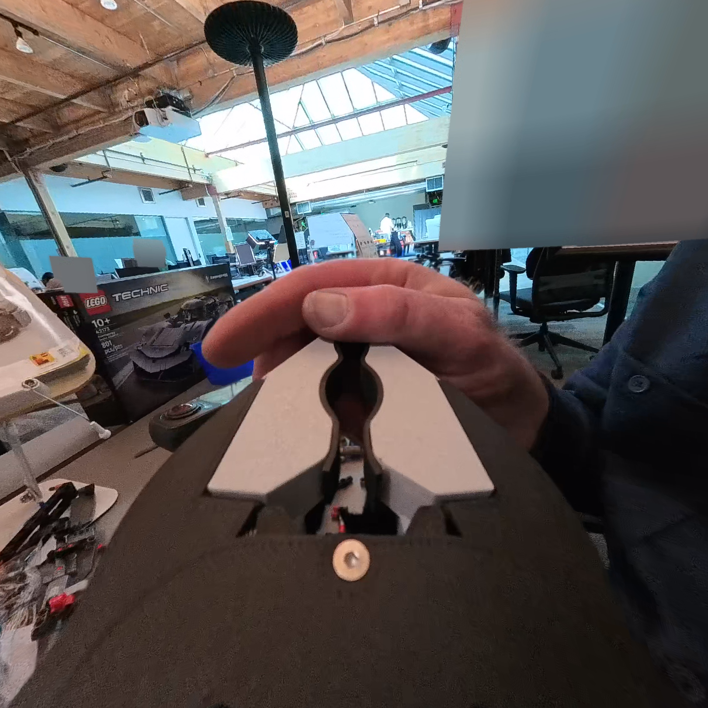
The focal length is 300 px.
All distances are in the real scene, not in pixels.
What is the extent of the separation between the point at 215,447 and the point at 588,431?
26.3cm

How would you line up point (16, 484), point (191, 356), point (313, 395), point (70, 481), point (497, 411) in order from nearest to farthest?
1. point (313, 395)
2. point (497, 411)
3. point (70, 481)
4. point (16, 484)
5. point (191, 356)

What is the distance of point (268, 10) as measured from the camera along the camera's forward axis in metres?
1.208

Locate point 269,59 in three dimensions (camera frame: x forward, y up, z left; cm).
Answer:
(147.4, 146.0, 41.8)

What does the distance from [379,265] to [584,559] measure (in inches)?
4.45

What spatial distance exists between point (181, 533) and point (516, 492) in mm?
68

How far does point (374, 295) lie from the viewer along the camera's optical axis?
0.106 m

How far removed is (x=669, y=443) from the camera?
19.4 cm

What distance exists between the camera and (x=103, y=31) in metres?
3.169

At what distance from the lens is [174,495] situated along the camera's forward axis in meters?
0.063

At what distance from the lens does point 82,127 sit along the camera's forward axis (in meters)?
4.576

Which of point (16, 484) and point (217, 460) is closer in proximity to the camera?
point (217, 460)

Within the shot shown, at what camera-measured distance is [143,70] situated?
142.85 inches

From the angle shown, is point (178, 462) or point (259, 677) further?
point (178, 462)

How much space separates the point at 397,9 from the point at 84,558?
15.562ft

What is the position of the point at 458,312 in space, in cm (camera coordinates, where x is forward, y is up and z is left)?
(11.8, 1.6, -4.2)

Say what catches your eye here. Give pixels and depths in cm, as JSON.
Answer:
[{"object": "dark lego box", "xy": [153, 337], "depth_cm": 62.2}]

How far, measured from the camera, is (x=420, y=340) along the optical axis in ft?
0.373
